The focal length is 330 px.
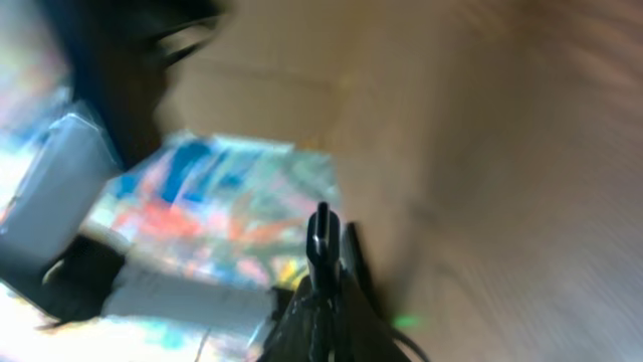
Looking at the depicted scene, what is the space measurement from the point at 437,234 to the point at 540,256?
0.131 metres

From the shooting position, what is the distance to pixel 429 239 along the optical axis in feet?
1.225

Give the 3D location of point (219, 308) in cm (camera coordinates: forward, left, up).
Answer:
(41.3, 12.6, -16.4)

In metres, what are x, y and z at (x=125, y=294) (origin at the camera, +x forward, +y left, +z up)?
(0.372, 0.223, -0.132)

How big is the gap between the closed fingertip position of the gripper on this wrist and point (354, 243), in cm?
51.2

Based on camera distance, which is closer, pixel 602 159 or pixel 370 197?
pixel 602 159

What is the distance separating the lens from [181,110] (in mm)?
855

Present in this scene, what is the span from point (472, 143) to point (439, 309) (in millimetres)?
175

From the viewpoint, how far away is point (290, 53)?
78.6cm

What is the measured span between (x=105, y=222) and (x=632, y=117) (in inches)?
50.69

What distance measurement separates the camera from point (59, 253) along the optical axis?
33.4 cm

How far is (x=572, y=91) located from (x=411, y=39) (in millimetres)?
288

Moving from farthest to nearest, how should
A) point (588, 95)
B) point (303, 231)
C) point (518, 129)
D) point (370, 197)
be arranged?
point (303, 231), point (370, 197), point (518, 129), point (588, 95)

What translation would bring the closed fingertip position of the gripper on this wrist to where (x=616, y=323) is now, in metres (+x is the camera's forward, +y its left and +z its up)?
(0.085, -0.166, -0.045)

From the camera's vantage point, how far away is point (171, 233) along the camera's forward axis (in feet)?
3.748

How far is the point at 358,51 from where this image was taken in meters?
0.723

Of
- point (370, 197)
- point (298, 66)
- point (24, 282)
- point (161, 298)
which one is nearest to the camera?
point (24, 282)

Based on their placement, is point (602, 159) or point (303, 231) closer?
point (602, 159)

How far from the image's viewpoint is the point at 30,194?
287 mm

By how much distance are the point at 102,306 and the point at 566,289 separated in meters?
0.429

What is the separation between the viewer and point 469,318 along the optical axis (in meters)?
0.295

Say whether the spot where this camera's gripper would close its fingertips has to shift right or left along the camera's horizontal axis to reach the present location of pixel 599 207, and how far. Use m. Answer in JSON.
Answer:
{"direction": "right", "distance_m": 0.169}

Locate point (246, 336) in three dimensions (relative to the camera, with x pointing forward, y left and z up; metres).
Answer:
(0.415, 0.092, -0.201)

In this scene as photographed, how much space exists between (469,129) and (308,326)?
0.302 m

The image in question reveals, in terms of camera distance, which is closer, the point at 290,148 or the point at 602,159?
the point at 602,159

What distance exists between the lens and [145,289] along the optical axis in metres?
0.387

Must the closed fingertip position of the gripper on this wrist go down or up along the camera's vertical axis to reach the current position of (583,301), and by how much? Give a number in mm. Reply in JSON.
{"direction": "down", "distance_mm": 40}
